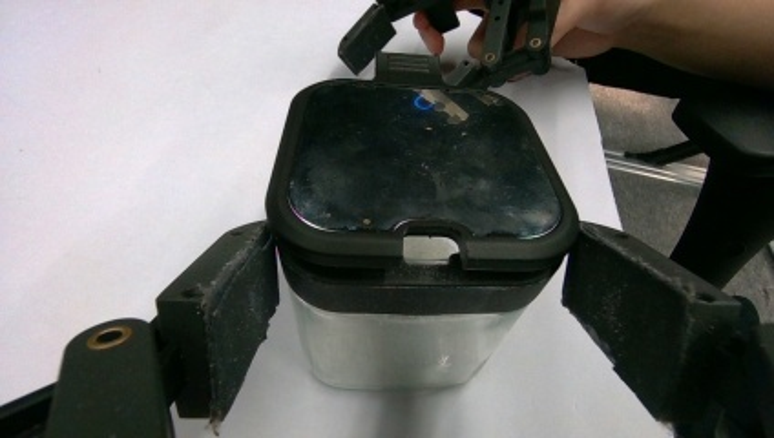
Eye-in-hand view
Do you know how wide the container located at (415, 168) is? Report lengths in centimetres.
Approx. 5.9 cm.
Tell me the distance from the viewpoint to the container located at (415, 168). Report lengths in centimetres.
Approx. 8.6 cm.
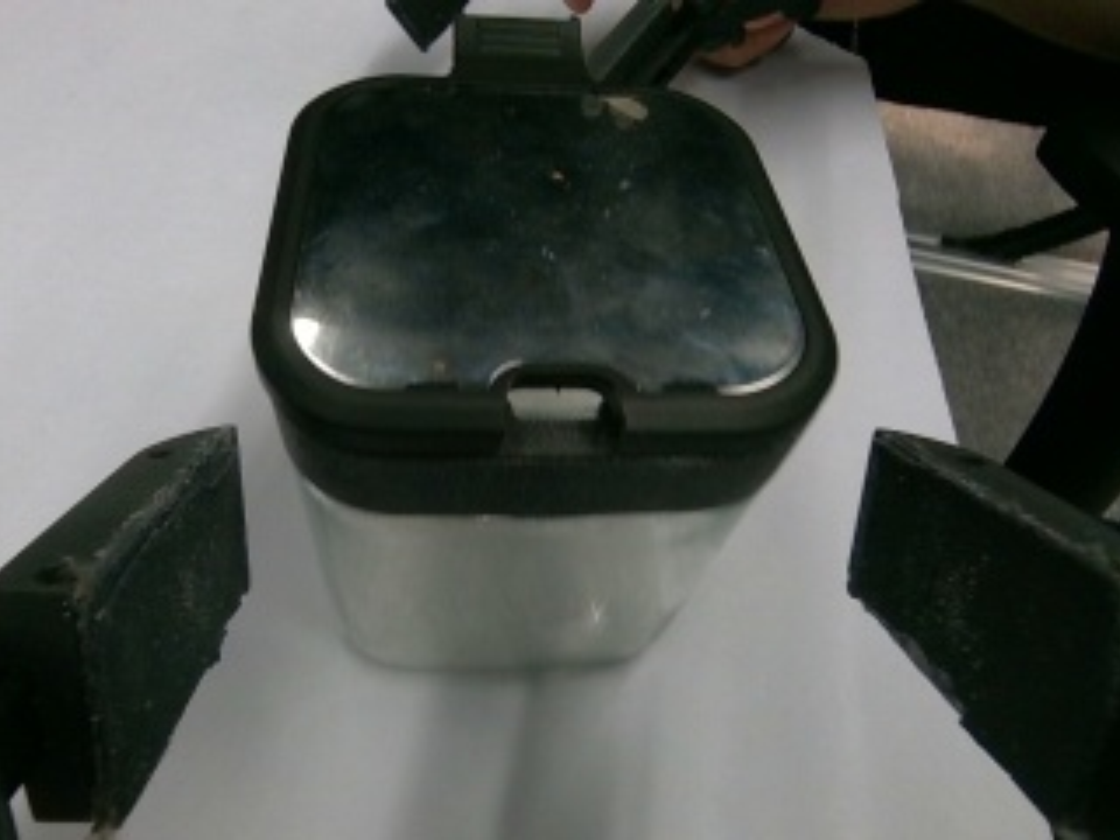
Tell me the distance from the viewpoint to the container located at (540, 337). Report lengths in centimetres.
Approx. 9.3 cm.
